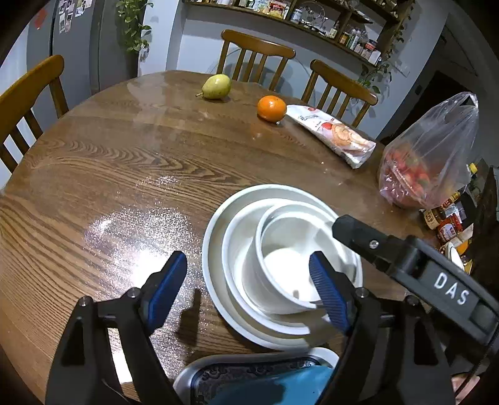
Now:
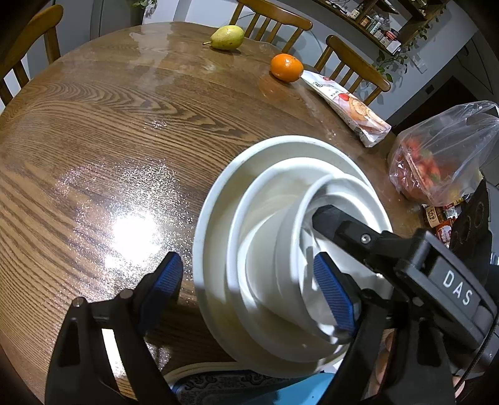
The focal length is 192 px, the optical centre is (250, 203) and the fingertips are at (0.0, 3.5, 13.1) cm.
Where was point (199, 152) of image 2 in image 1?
[203, 200]
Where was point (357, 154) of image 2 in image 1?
[344, 178]
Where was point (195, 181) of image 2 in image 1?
[202, 223]
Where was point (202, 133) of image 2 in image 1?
[204, 184]
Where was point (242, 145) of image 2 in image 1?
[237, 190]
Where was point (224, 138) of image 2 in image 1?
[222, 186]
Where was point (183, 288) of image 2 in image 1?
[201, 303]
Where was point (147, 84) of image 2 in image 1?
[153, 142]
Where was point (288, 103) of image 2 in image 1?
[274, 143]
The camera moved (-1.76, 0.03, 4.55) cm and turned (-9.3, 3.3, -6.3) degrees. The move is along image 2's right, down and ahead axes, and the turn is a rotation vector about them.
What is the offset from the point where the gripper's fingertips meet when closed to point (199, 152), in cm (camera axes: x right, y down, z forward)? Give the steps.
In image 1: (203, 200)
Lens distortion: too large to triangulate
Depth by eye ≈ 15.9 cm
Right of the camera ≈ -4.4 cm
Down from the camera ≈ -4.5 cm
From the fingertips = (right, down, depth) - fingertips = (-4.4, -4.5, 15.9) - (0.0, 3.5, 13.1) = (-4.4, -8.0, 2.8) cm
Between the fingers? no
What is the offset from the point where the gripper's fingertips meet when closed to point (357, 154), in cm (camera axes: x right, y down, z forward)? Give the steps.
In image 1: (344, 178)
Lens distortion: too large to triangulate
Depth by eye ≈ 28.6 cm
Right of the camera ≈ 18.4 cm
Down from the camera ≈ -8.5 cm
From the fingertips = (right, down, depth) - fingertips = (18.4, -8.5, 28.6) - (0.0, 3.5, 13.1) = (18.4, -12.0, 15.5) cm
Between the fingers? no
